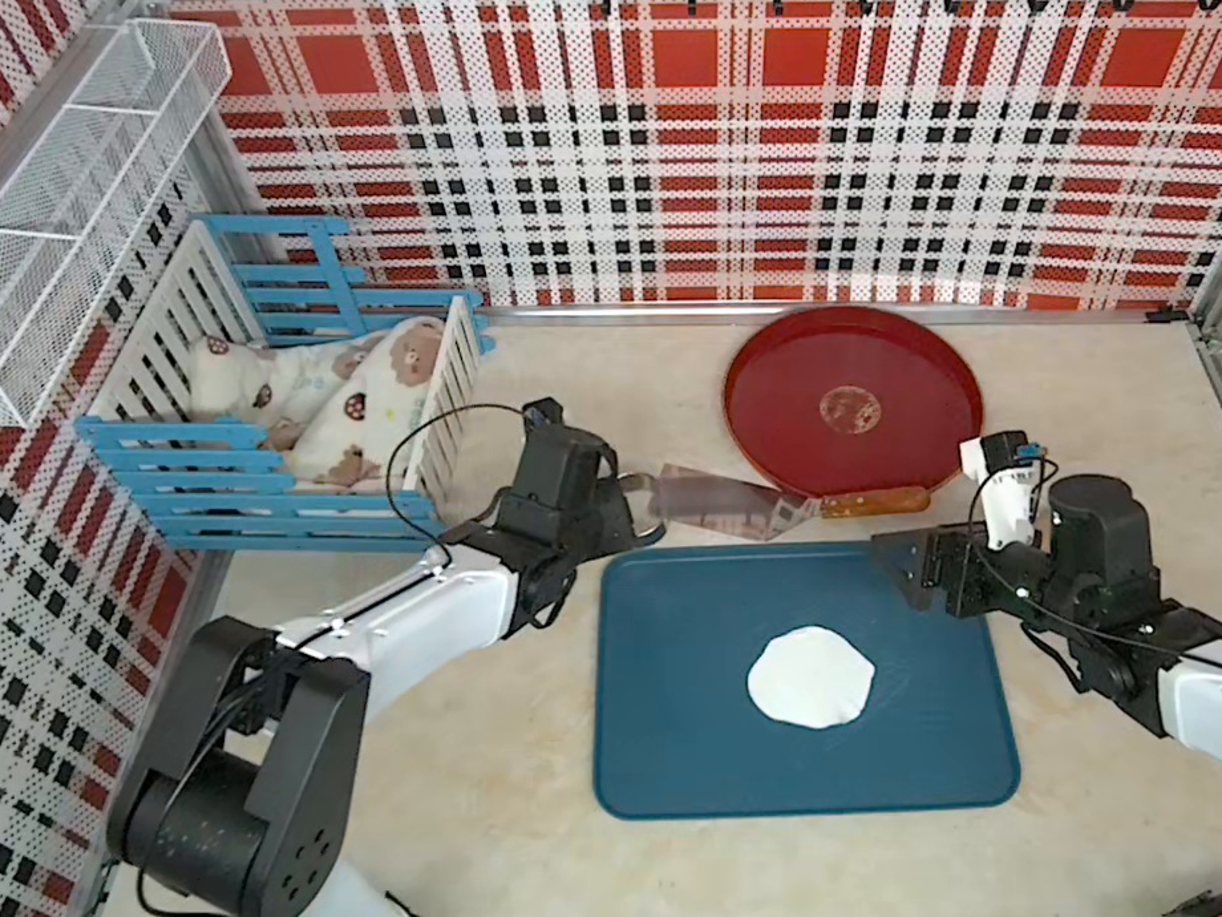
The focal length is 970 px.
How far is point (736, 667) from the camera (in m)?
0.923
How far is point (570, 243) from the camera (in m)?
1.228
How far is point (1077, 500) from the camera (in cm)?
68.2
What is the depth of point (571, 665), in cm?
93.4
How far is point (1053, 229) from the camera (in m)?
1.206
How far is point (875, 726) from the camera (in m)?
0.895
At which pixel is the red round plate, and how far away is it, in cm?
(821, 403), 114.4 cm
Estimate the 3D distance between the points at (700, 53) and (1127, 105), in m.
0.469
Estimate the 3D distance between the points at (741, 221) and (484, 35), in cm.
37.6
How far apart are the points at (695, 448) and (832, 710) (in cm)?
33.4
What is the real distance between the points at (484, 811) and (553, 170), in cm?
69.1
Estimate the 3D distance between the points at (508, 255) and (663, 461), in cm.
35.2
